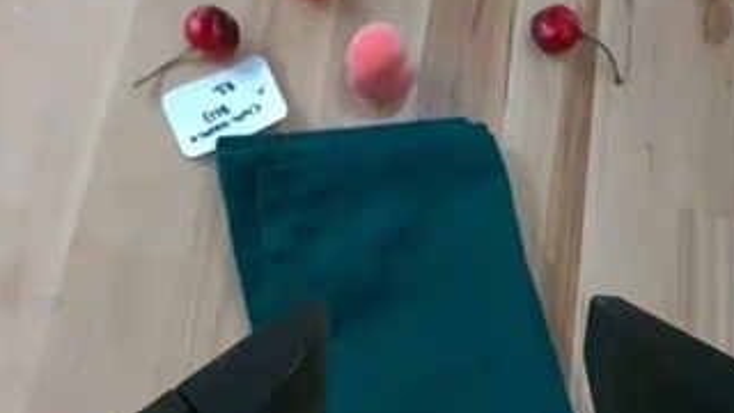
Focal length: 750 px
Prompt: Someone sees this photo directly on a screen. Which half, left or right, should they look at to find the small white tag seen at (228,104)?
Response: Left

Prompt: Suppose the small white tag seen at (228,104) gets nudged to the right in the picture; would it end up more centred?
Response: Yes

